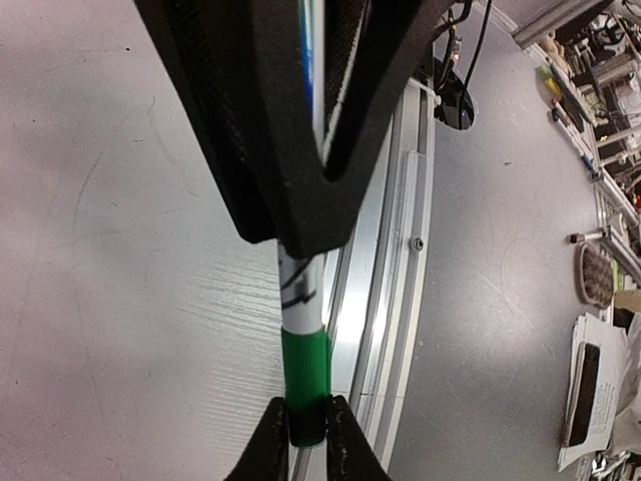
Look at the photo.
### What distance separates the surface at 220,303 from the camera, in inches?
8.4in

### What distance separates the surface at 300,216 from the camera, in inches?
2.4in

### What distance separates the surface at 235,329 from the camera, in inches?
8.4in

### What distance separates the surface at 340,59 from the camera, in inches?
2.6in

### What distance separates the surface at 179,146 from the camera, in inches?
8.8in

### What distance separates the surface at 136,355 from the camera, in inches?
7.3in

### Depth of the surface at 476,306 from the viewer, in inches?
11.4in

